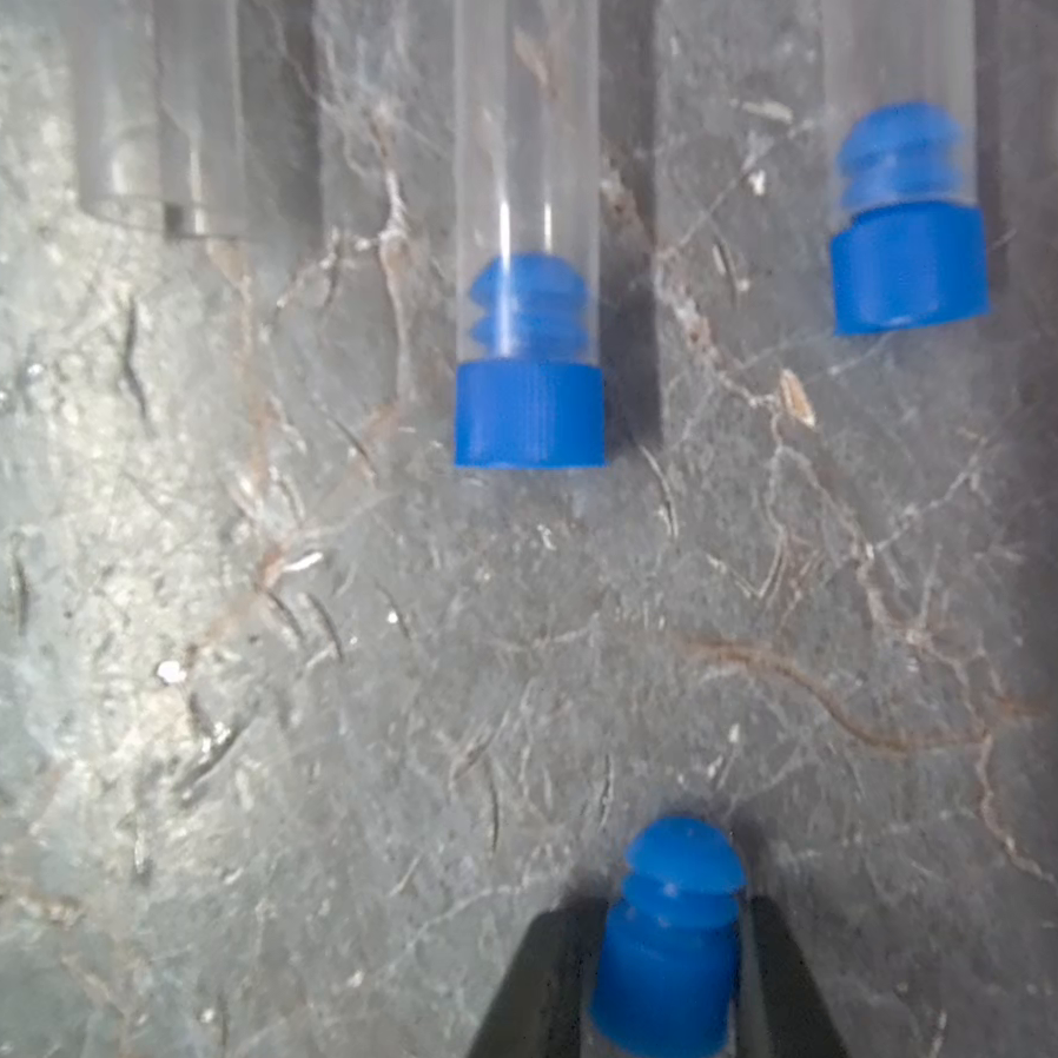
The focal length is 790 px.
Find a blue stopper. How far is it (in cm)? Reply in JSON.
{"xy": [667, 945], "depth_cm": 8.7}
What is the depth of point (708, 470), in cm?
9.5
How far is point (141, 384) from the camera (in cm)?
9.1
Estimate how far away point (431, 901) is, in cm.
9.8
